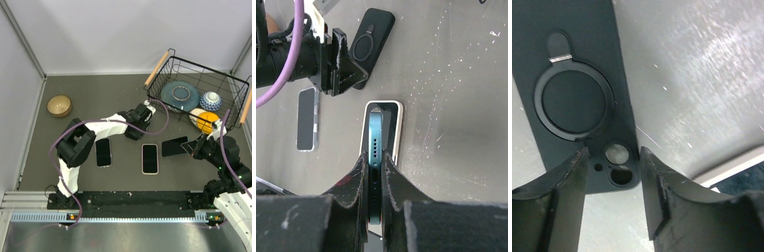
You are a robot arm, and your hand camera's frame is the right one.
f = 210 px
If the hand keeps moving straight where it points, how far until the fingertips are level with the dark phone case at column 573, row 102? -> 21mm from the fingertips.
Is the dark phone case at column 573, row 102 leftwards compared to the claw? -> Yes
